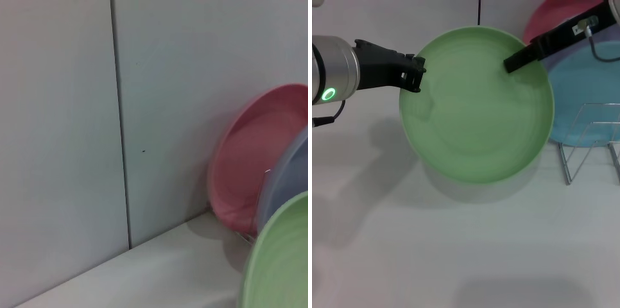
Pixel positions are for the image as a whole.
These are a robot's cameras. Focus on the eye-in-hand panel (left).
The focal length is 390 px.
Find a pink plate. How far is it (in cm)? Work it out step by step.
Location: (260, 157)
Edge pixels: (220, 219), (297, 84)
Span in the image = sqrt((297 - 220)**2 + (219 - 84)**2) = 155 px
Real span ~ 18.0 cm
Depth = focal length * real span / span in the image = 390 * 18.0 / 155 = 45.3 cm
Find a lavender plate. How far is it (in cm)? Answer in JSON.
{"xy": [307, 159], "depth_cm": 43.1}
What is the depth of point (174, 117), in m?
0.447
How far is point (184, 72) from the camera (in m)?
0.425
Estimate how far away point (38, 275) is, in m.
0.436
